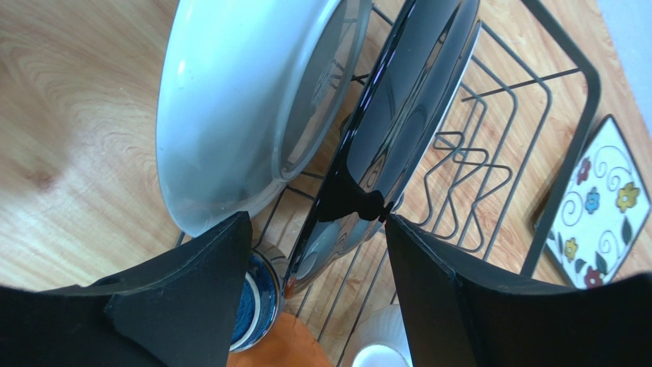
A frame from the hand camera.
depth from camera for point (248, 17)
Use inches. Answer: 3.9
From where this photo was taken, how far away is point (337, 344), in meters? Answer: 0.328
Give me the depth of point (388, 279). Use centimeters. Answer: 34.6
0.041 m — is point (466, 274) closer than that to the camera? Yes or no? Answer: no
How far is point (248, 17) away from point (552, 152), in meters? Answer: 0.474
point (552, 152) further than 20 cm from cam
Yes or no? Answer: yes
